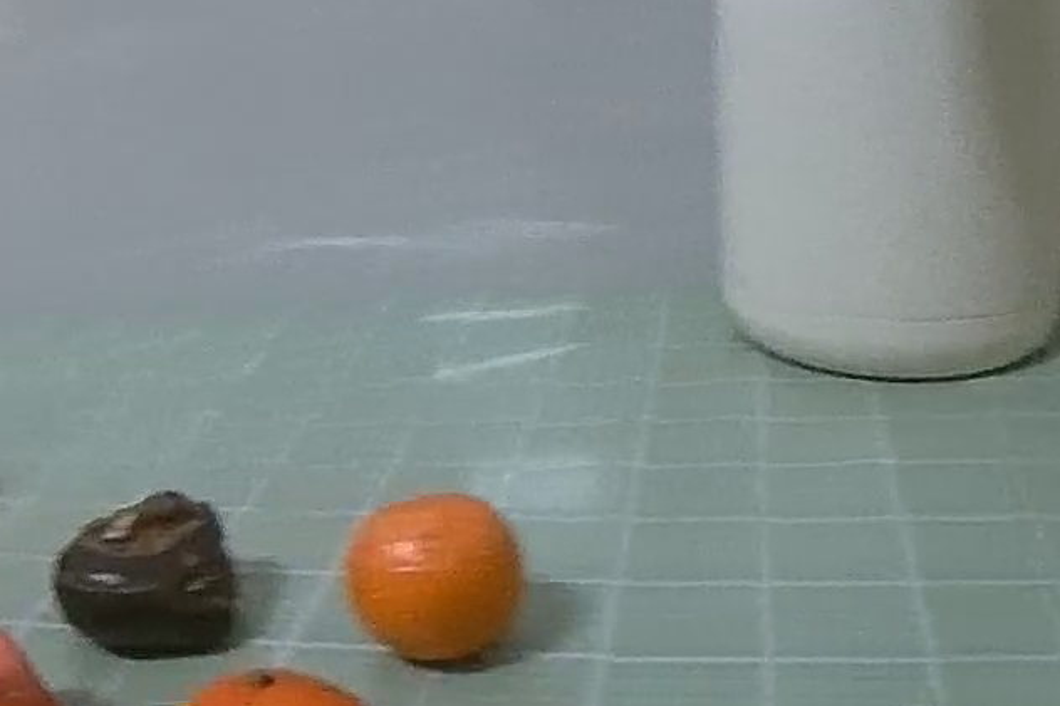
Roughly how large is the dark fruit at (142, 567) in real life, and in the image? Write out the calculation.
Physical span ≈ 3.7 cm
Endpoints: (136, 501), (152, 659)
Span in the image = sqrt((152 - 136)^2 + (659 - 501)^2) = 159 px
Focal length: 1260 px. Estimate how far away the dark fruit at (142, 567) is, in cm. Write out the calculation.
Distance = focal length * physical span / span in the image = 1260 * 3.7 / 159 = 29.3 cm
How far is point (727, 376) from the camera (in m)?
0.420
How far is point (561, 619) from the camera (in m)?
0.288
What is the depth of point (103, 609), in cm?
27.3
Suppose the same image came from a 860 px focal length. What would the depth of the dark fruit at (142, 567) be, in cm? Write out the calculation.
Distance = focal length * physical span / span in the image = 860 * 3.7 / 159 = 20.0 cm
